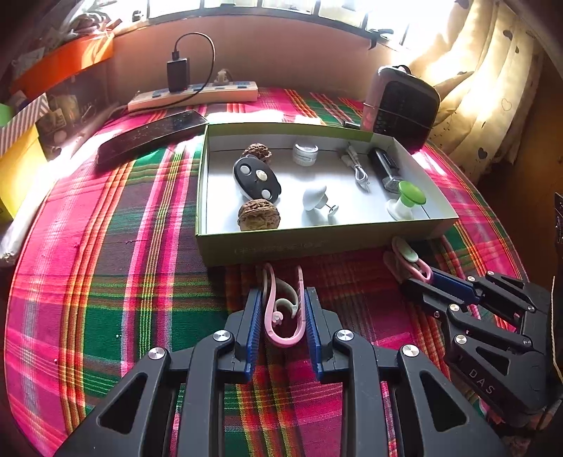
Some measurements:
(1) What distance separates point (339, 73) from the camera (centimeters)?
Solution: 43.6 centimeters.
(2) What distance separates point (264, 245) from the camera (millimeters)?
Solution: 129 millimeters.
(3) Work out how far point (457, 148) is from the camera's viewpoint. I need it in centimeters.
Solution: 52.8 centimeters.
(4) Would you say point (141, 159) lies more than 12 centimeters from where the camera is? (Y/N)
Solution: Y.
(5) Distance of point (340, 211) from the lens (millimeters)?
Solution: 188 millimeters.
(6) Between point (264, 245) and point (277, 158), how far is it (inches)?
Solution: 5.1 inches.
